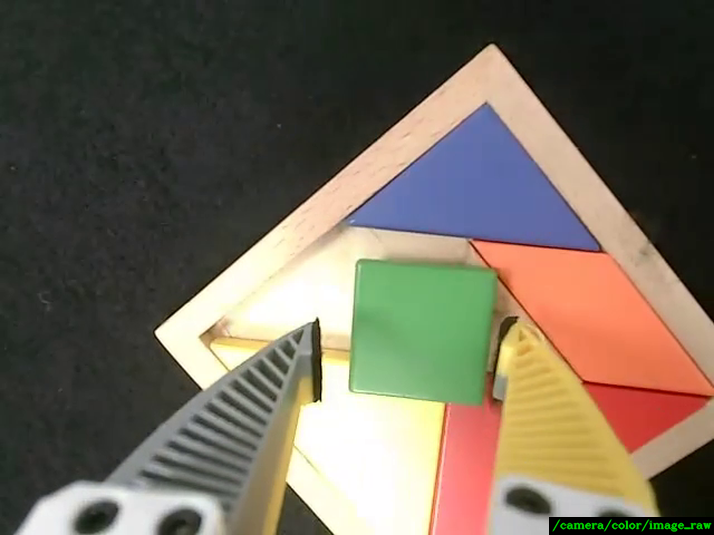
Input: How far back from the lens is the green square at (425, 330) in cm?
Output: 12.9 centimetres
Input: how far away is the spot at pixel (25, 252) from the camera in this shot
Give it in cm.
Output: 15.4 centimetres
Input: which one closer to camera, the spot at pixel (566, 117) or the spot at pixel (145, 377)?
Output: the spot at pixel (566, 117)
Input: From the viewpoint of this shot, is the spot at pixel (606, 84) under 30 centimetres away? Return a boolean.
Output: true
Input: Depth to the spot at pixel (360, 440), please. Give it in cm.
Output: 14.7 centimetres
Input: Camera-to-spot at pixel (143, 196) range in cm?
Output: 14.7 centimetres
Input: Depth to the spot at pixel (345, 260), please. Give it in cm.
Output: 14.3 centimetres
